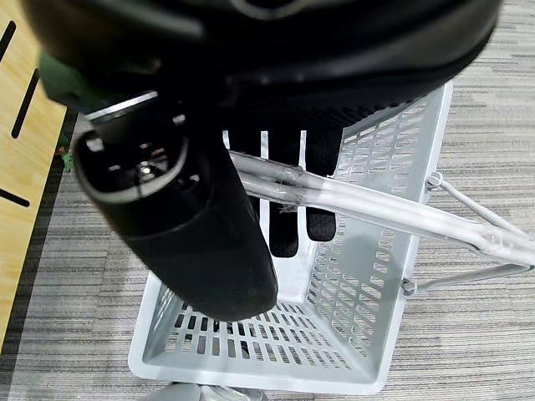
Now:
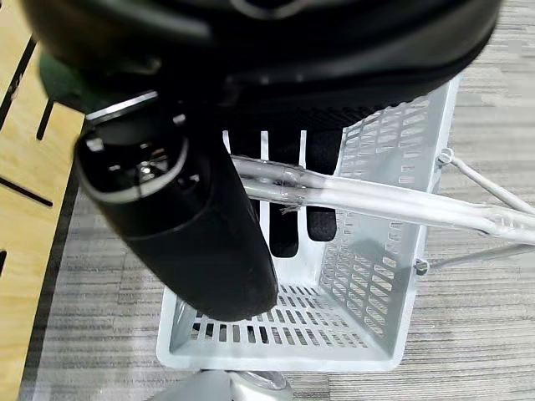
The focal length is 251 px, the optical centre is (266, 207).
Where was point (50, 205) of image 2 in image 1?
[27, 204]
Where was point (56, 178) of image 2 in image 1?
[34, 177]
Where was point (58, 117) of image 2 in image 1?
[37, 112]
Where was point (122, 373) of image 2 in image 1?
[100, 378]
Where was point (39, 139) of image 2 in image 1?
[14, 137]
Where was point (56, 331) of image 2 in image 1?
[33, 333]
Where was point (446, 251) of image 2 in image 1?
[435, 254]
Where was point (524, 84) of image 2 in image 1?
[517, 86]
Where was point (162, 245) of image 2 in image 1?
on the gripper
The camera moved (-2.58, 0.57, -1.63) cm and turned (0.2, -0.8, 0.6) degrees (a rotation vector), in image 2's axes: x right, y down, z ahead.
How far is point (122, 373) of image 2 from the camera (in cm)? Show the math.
Match in image 1: (100, 378)
Lens distortion: small
With the camera's turn undone = (100, 378) rotated by (-0.2, 0.8, -0.6) degrees = (106, 379)
Disparity in x = 106 - 122 = -16 px
Pixels from centre = 106 - 266 = -160 px
Depth = (focal length * move right - pixels from centre * move ahead) / disparity = (251 * (-2.58) - (-160) * (-1.63)) / (-16) = (-647.58 - 260.8) / (-16) = -908.38 / (-16) = 56.8 cm
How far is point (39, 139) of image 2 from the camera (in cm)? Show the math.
Match in image 1: (14, 137)
Lens distortion: small
With the camera's turn undone = (14, 137) rotated by (-0.2, 0.8, -0.6) degrees = (20, 141)
Disparity in x = 20 - 39 = -19 px
Pixels from centre = 20 - 266 = -246 px
Depth = (focal length * move right - pixels from centre * move ahead) / disparity = (251 * (-2.58) - (-246) * (-1.63)) / (-19) = (-647.58 - 400.98) / (-19) = -1048.56 / (-19) = 55.2 cm
